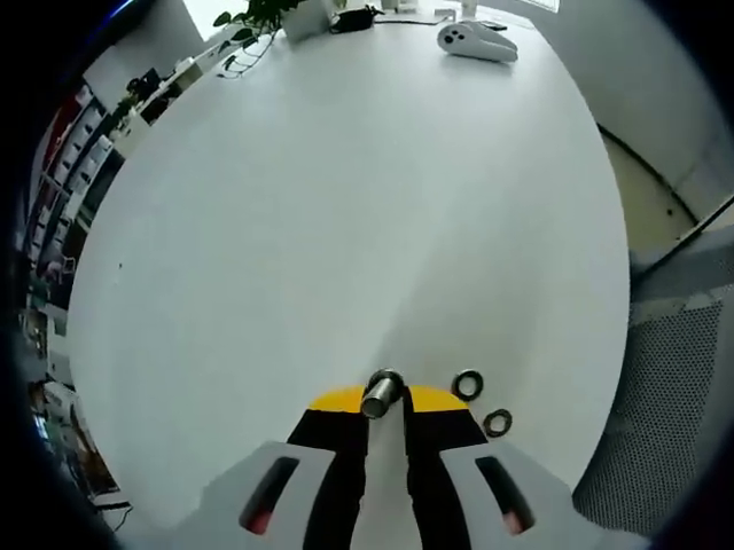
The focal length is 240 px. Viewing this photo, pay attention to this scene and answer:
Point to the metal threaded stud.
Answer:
[379, 399]

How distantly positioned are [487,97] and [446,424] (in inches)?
12.42

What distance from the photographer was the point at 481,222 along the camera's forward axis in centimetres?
15.9

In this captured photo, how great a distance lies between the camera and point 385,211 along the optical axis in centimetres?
16.9

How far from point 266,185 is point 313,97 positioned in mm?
151

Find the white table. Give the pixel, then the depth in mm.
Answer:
(344, 207), 173 mm

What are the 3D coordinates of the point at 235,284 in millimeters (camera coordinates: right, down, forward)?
(-114, 3, 165)

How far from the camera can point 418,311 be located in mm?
146

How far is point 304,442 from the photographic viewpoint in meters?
0.06

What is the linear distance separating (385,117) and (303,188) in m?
0.11

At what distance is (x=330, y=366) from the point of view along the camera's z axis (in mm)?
141

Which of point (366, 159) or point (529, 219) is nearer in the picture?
point (529, 219)

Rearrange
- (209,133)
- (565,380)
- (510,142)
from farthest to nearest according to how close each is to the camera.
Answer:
1. (209,133)
2. (510,142)
3. (565,380)

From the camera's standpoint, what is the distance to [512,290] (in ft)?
0.47

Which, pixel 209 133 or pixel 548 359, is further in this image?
pixel 209 133

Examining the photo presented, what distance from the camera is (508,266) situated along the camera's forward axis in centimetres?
14.7

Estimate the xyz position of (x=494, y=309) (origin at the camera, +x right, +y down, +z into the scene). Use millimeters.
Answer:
(71, 19, 140)

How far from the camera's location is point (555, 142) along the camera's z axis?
7.03 inches

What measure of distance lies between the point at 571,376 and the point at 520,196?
5.54 inches
